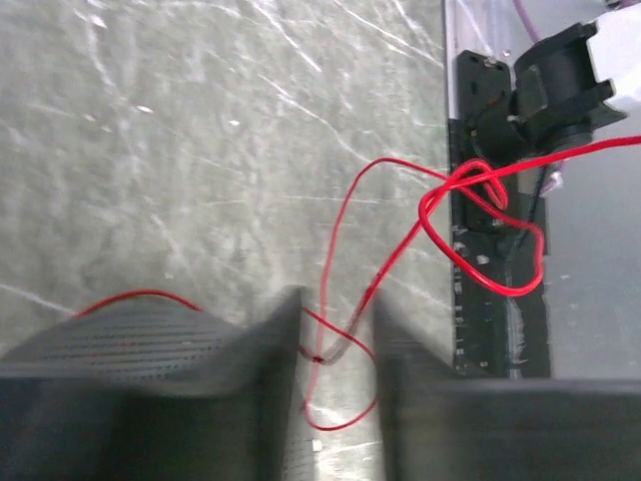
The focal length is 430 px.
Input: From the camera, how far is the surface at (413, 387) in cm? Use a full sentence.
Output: The photo places the surface at (413, 387) at a depth of 6.7 centimetres.
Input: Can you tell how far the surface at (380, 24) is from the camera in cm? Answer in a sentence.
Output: The distance between the camera and the surface at (380, 24) comes out to 43.5 centimetres.
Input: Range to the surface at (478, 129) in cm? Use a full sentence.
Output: Looking through the camera, the surface at (478, 129) is about 42.3 centimetres away.
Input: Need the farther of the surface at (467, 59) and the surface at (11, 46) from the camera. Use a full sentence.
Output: Measured from the camera, the farther of the surface at (467, 59) and the surface at (11, 46) is the surface at (467, 59).
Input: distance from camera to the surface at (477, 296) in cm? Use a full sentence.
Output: In this image, the depth of the surface at (477, 296) is roughly 41.2 centimetres.
